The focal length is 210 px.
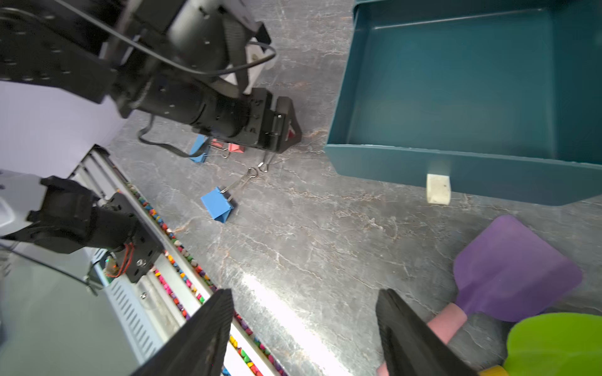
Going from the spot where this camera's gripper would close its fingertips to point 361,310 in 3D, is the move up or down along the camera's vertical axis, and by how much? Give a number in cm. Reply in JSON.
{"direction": "down", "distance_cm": 8.8}

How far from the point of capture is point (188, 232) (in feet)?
1.179

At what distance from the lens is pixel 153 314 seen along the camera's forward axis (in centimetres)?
32.7

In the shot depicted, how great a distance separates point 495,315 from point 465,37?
0.910ft

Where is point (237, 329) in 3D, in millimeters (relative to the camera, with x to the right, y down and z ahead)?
(-87, 183, 282)

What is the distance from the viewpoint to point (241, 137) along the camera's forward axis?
257mm

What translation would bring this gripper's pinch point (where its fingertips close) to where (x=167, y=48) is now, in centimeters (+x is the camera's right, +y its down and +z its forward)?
(-9.9, -14.2, 5.9)

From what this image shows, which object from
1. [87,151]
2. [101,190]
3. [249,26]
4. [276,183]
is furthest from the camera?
[87,151]

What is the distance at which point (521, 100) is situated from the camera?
8.69 inches

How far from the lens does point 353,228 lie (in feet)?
0.920

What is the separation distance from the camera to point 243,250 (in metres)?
0.317

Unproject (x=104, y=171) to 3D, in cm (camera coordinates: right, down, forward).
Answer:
(-46.8, -2.6, 49.9)

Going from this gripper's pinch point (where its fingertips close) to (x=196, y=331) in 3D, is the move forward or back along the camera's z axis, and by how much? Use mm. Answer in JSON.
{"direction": "back", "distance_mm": 23}

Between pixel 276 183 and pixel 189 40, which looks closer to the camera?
pixel 189 40

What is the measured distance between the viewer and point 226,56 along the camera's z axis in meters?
0.173

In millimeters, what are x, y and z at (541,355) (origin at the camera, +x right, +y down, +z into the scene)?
(212, 143, 187)

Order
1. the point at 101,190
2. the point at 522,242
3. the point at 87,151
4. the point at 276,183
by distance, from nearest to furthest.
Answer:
the point at 522,242
the point at 276,183
the point at 101,190
the point at 87,151

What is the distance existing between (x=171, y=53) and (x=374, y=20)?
10.36 inches

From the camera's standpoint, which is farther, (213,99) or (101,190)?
(101,190)

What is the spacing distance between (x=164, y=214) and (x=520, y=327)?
50.2 cm

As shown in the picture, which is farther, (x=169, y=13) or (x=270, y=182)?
(x=270, y=182)

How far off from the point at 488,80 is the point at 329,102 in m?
0.208

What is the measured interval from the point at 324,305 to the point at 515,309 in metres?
0.187

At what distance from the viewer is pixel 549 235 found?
8.63 inches

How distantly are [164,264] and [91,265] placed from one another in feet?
0.568

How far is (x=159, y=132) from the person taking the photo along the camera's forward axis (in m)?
0.485

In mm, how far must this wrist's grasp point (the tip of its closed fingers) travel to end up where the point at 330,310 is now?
188
